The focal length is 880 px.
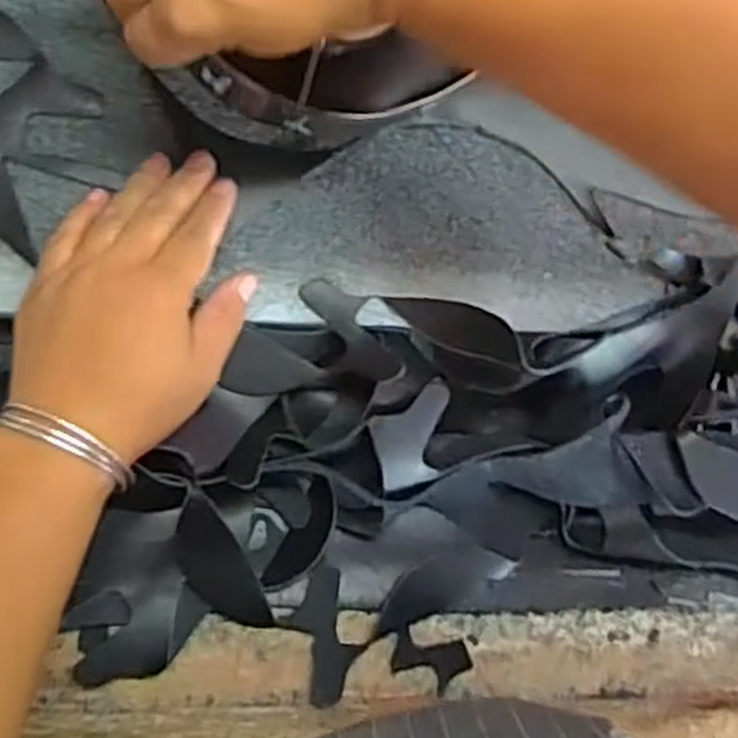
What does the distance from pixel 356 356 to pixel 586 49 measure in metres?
0.19

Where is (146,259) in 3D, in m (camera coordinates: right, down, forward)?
(-0.100, -0.049, 0.383)

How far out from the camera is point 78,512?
35.7 centimetres

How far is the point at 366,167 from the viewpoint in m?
0.45

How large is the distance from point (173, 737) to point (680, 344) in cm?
32.1

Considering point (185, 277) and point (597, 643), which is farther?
point (597, 643)

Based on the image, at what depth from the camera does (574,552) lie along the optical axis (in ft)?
1.57

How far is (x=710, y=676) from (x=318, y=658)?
209mm

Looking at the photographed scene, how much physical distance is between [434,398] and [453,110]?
15.0 centimetres

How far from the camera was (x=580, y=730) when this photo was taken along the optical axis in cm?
29.0

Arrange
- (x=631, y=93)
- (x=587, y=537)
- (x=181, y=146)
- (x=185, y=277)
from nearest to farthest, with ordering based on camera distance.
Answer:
(x=631, y=93), (x=185, y=277), (x=181, y=146), (x=587, y=537)

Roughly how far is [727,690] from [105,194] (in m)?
0.41

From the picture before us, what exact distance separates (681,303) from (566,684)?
20.7cm

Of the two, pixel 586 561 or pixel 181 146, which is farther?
pixel 586 561

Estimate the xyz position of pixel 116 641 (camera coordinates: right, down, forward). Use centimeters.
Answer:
(-12.4, 13.4, 43.1)

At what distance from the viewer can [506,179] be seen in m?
0.46

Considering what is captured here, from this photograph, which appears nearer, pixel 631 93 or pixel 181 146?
pixel 631 93

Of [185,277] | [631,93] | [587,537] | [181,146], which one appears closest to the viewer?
[631,93]

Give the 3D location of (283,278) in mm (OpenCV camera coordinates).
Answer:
(-43, -46, 438)

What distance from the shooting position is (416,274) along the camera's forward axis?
0.45 meters

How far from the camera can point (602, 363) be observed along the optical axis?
0.47 meters

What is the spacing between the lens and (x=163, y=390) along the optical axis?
1.240 feet

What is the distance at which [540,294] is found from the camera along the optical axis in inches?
18.21
